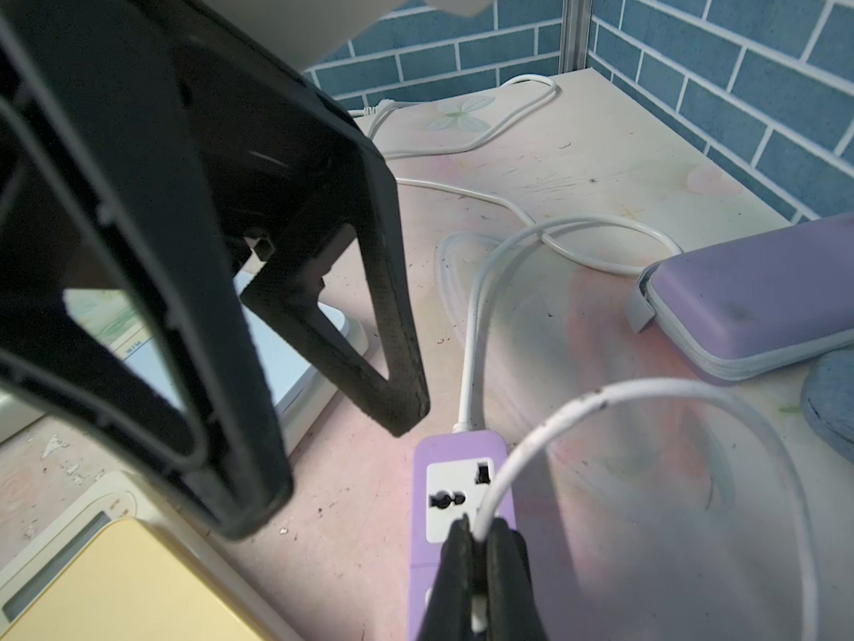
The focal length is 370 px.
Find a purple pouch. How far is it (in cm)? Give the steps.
Location: (769, 299)
Endpoints: (760, 234), (802, 360)
Apparent size = √((802 − 760)² + (360 − 234)²) = 133 px
True size ≈ 8.1 cm
Depth = focal length × true size ÷ apparent size = 370 × 8.1 ÷ 133 = 22.5 cm
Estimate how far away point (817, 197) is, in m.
0.291
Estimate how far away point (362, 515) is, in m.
0.205
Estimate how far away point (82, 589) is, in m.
0.166
